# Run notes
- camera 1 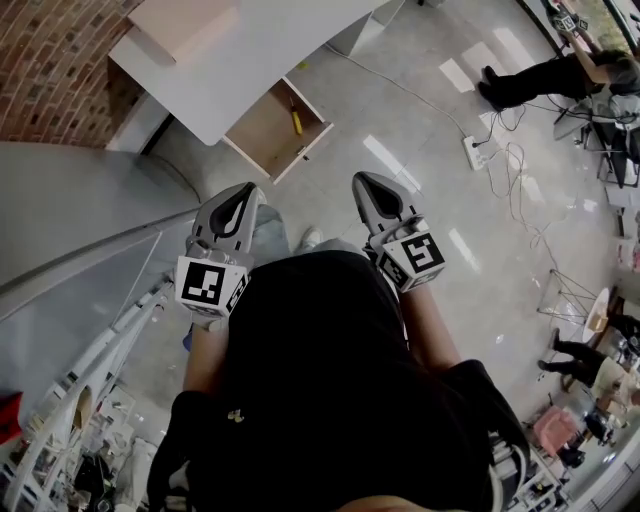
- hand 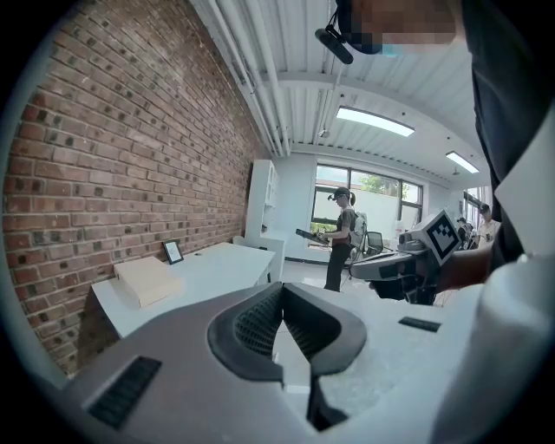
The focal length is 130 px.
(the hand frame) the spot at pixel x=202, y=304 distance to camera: 0.07 metres
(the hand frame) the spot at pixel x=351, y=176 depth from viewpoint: 3.25 metres
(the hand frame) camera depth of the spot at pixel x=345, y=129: 2.14 metres
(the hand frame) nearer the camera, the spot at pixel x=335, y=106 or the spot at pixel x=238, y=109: the spot at pixel x=238, y=109
